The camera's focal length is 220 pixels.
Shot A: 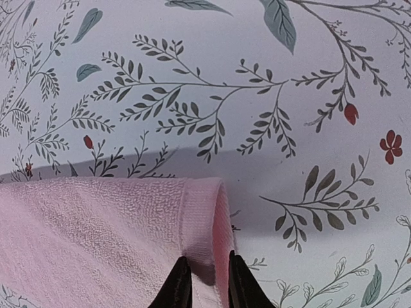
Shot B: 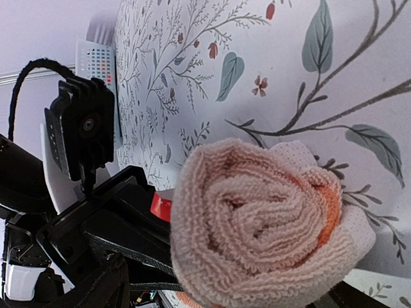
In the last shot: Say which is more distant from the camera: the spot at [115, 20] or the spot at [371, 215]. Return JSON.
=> {"result": "spot at [115, 20]"}
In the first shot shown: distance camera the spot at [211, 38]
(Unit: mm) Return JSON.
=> {"result_mm": 106}
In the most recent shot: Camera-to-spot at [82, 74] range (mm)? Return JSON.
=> {"result_mm": 444}
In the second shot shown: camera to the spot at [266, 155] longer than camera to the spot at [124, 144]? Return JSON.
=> {"result": false}
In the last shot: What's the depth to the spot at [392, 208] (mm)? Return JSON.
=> {"result_mm": 53}
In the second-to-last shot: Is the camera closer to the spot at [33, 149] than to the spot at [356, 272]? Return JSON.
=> {"result": false}
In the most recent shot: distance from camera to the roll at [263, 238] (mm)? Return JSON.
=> {"result_mm": 62}
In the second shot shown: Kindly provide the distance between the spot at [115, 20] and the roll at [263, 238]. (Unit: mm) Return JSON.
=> {"result_mm": 633}
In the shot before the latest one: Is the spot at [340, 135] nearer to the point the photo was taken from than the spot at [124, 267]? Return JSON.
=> {"result": true}
